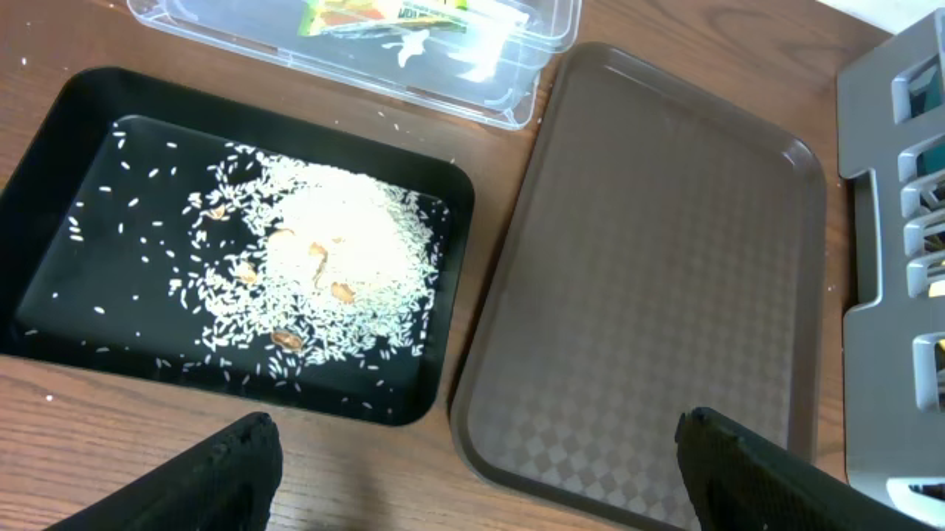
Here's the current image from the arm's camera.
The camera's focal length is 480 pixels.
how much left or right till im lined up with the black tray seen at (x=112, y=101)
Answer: Estimate: 25.1 centimetres left.
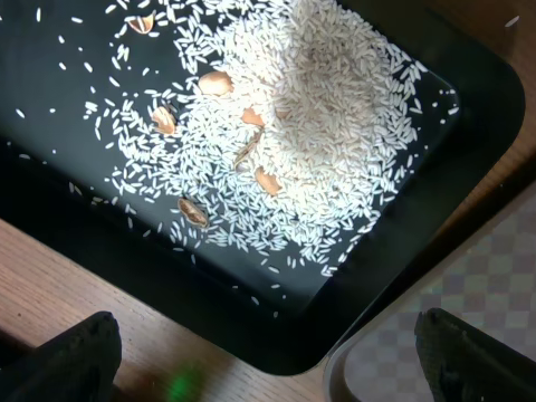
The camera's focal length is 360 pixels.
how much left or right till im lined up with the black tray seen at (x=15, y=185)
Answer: Estimate: 14.2 centimetres left.
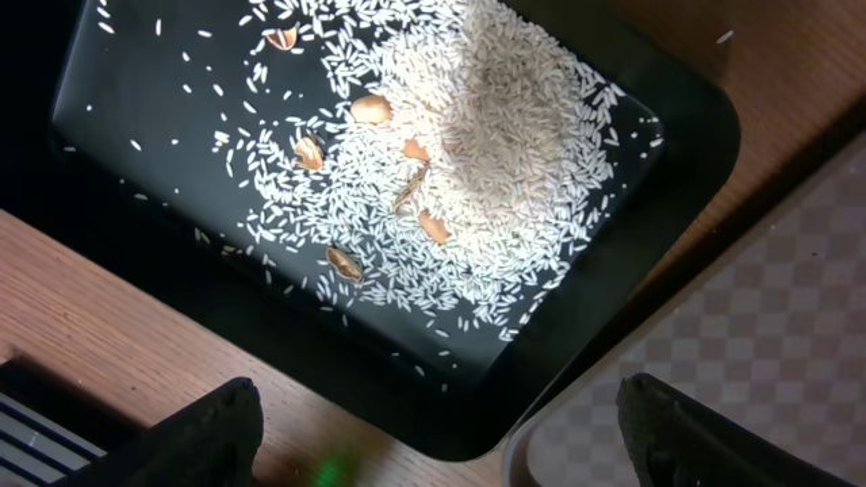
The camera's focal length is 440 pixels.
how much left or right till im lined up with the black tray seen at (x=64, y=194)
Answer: Estimate: 17.1 centimetres left.
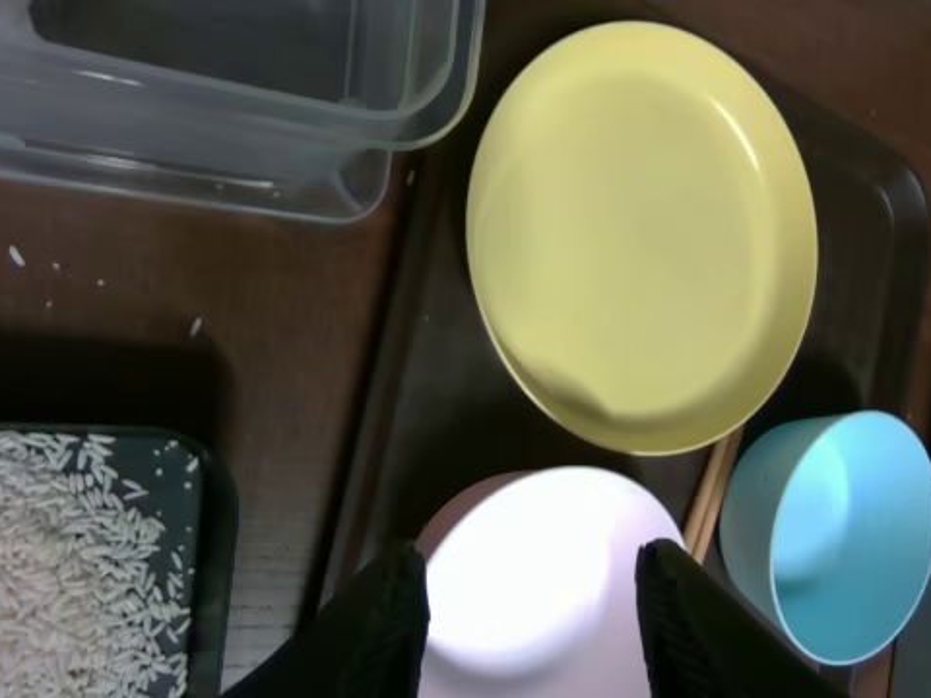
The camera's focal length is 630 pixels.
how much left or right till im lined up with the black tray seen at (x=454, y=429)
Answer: Estimate: 2.8 centimetres left.
